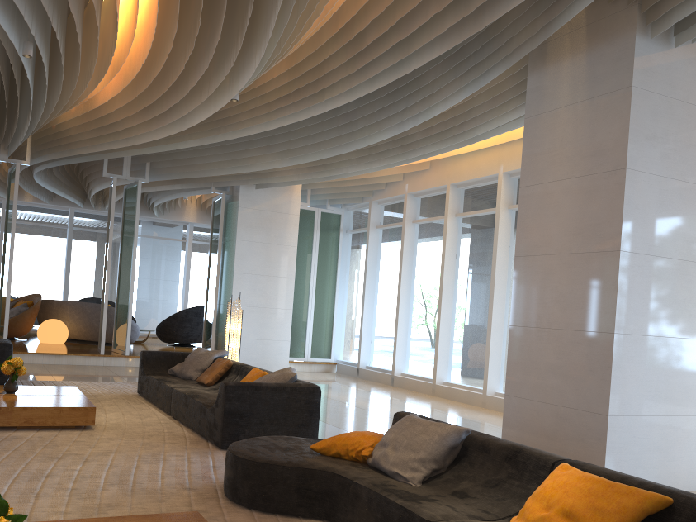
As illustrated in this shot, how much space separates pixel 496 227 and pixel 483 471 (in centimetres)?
718

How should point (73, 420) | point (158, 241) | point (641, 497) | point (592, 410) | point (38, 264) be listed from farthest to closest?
1. point (158, 241)
2. point (38, 264)
3. point (73, 420)
4. point (592, 410)
5. point (641, 497)

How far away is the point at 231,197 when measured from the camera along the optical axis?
14.6m

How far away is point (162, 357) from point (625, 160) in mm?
6315

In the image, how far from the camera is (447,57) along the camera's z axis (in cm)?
749

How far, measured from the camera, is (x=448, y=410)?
10.0 m

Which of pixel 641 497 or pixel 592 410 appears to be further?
pixel 592 410

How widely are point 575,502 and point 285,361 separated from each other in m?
11.7

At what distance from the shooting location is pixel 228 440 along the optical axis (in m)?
6.18

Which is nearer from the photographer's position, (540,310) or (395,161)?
(540,310)

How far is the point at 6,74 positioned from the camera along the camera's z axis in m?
9.33

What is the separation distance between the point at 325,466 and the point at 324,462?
8 centimetres

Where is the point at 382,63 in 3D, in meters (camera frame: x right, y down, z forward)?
(0.33, -1.88, 7.12)

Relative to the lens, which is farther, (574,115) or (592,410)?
(574,115)

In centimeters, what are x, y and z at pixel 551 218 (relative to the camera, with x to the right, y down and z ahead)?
(173, -36, 619)

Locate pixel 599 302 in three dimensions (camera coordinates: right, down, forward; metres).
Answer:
(1.95, 0.32, 5.58)

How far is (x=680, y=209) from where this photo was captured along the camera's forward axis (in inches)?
227

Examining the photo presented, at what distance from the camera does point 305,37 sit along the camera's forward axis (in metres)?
7.42

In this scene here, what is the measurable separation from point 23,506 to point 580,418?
3958 mm

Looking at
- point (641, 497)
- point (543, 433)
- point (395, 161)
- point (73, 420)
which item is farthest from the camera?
point (395, 161)

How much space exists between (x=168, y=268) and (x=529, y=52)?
16.1 m

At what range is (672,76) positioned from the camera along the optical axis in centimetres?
575

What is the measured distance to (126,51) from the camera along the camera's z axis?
875cm
